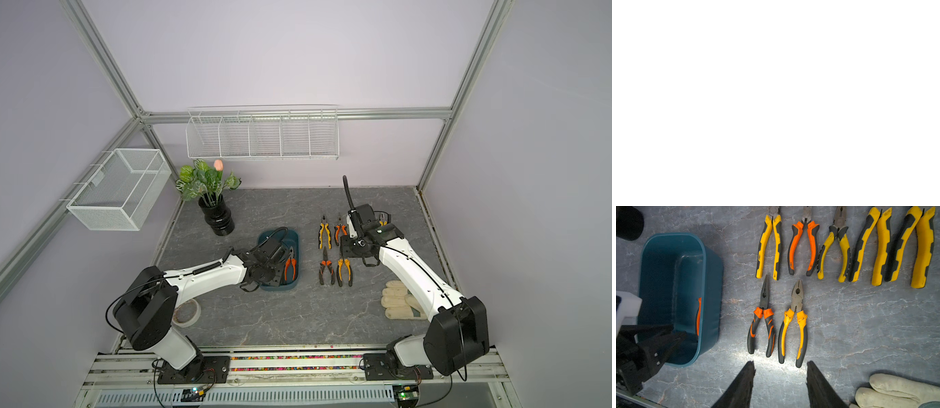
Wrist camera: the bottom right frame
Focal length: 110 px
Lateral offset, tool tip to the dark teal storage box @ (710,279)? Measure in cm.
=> left: 13.9
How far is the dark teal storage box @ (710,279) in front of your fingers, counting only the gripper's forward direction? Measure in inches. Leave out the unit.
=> 6.4
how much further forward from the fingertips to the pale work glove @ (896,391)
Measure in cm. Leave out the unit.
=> 5.3
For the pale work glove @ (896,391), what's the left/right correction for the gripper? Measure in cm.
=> right: 20.7
